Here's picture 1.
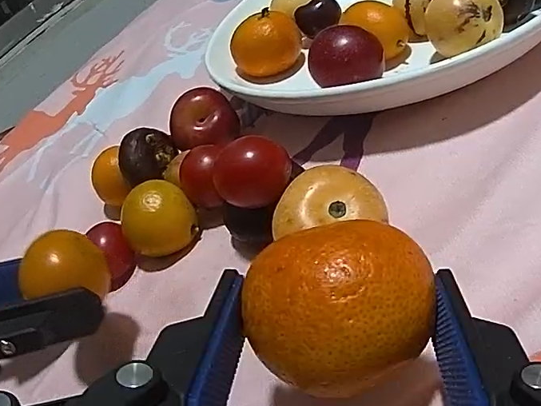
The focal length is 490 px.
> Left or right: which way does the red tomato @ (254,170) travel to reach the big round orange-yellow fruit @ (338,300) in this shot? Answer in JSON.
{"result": "right"}
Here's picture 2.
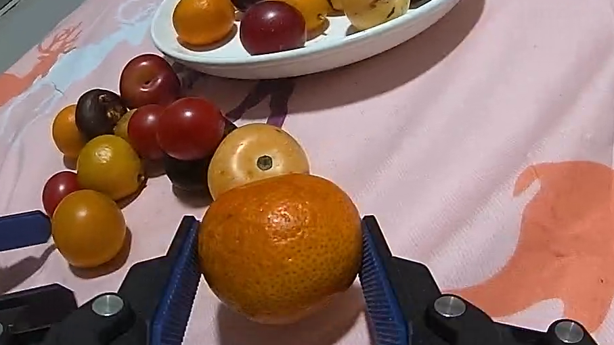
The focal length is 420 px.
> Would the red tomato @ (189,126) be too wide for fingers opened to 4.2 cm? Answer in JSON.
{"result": false}
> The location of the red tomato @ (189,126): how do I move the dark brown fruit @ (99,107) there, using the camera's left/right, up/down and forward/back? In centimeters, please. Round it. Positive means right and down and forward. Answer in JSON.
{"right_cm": 7, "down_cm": 1, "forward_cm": -6}
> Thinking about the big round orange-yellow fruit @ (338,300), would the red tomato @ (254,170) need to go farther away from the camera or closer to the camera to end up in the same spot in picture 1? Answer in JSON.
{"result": "closer"}
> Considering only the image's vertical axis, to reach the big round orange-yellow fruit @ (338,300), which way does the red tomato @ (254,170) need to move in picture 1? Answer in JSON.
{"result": "down"}
